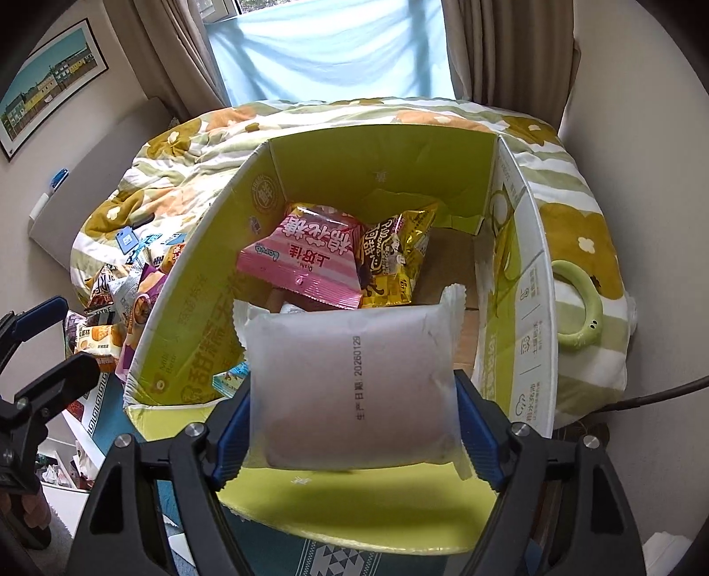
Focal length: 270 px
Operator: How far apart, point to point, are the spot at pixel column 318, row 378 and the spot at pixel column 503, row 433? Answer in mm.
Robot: About 64 mm, straight-line.
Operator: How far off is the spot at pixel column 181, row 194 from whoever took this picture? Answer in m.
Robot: Looks like 0.795 m.
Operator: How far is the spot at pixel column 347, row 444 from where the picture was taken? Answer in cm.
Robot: Estimated at 8.7 cm.
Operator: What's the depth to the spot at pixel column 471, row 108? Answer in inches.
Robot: Roughly 30.3 in.
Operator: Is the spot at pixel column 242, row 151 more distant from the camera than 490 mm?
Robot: Yes
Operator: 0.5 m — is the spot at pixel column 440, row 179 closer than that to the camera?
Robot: Yes
